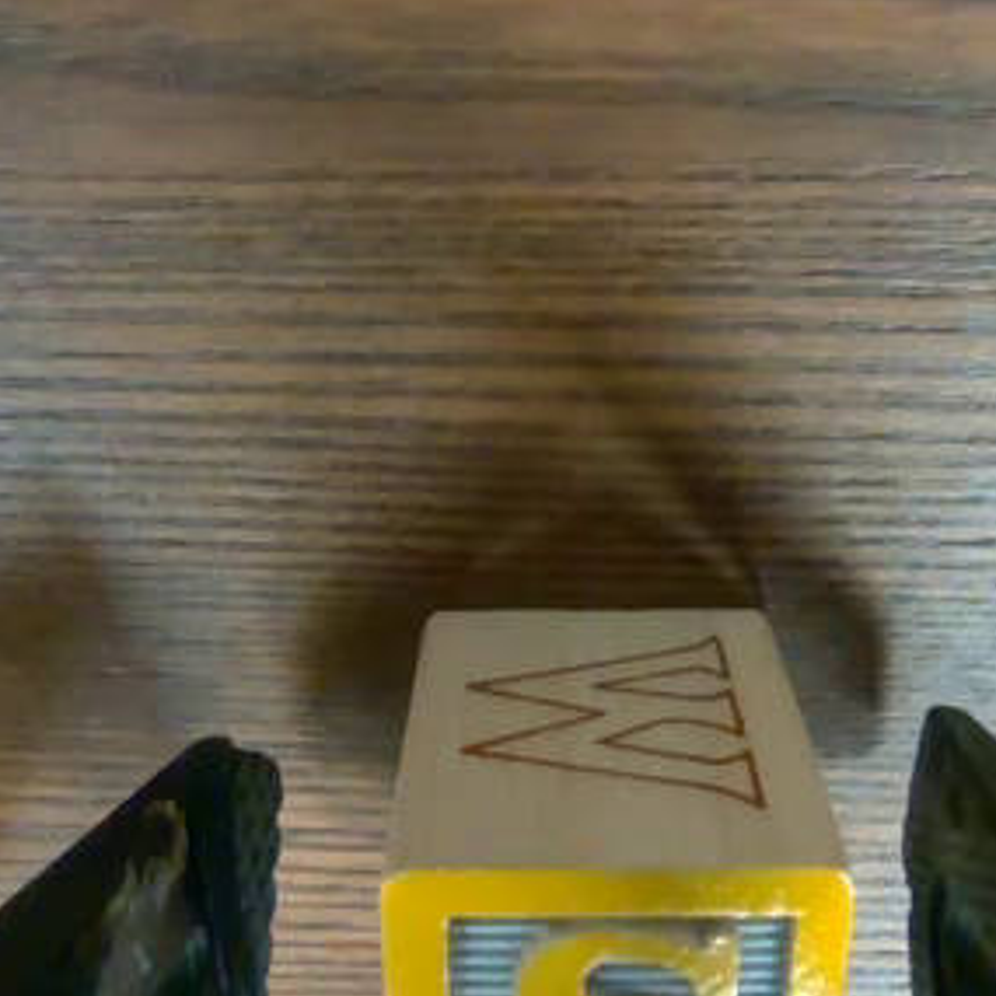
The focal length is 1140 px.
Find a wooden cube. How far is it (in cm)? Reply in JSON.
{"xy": [613, 854], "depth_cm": 7.2}
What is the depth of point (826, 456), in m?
0.094
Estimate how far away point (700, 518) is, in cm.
9.6
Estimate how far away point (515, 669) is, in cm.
9.1
